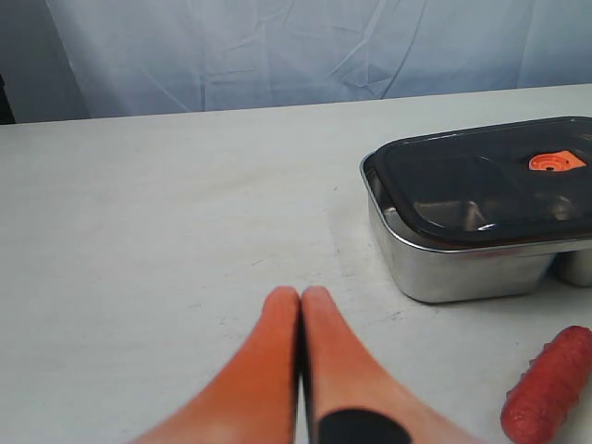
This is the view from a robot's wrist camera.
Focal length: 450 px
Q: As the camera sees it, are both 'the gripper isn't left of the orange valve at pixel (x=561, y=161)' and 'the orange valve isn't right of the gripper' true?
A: no
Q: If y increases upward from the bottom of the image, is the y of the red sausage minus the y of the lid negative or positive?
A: negative
